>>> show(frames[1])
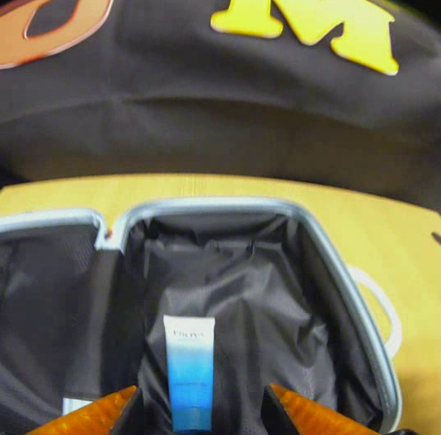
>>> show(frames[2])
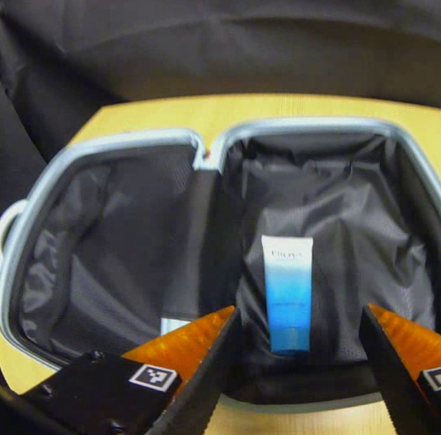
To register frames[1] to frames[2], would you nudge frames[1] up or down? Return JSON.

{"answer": "up"}

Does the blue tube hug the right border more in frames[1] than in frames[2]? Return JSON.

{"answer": "no"}

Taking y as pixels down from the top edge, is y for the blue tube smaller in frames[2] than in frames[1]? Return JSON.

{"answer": "yes"}

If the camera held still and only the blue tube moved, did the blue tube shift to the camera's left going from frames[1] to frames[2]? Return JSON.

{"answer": "no"}

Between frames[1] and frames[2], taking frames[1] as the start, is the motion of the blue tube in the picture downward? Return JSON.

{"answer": "no"}

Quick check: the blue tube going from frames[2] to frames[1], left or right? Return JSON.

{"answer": "left"}

